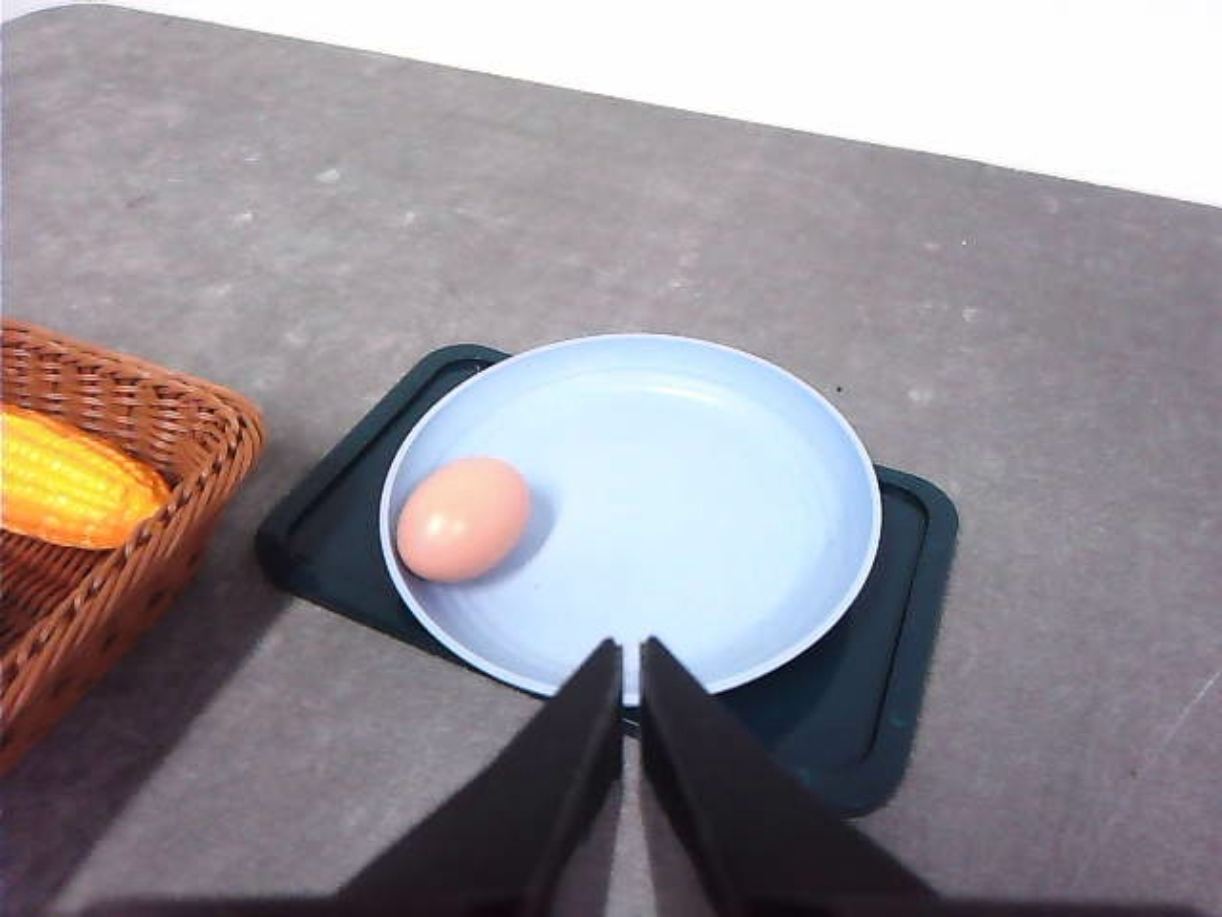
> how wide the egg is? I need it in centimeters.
5.6 cm
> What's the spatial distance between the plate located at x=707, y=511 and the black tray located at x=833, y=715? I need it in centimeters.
10.0 cm
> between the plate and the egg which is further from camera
the plate
